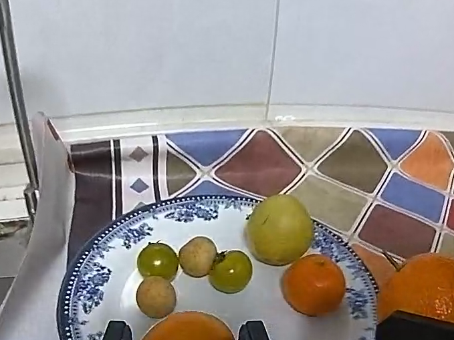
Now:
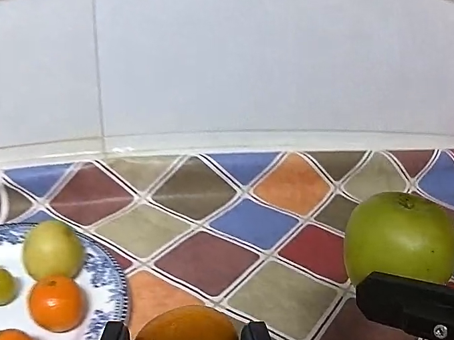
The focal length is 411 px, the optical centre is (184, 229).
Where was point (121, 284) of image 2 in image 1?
[356, 260]
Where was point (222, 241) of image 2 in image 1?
[399, 214]
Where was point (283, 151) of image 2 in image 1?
[423, 130]
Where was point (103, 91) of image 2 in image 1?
[277, 56]
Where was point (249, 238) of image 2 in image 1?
[419, 212]
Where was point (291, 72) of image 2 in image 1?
[432, 58]
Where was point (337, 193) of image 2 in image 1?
out of view
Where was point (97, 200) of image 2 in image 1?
[266, 170]
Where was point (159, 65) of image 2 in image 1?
[332, 37]
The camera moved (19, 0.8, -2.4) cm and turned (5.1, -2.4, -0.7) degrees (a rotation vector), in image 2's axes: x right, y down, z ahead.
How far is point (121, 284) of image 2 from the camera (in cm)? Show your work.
In image 1: (356, 260)
Lens distortion: too large to triangulate
Depth ~ 30.8 cm
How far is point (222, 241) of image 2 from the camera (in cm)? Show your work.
In image 1: (399, 214)
Lens distortion: too large to triangulate
Depth ~ 37.5 cm
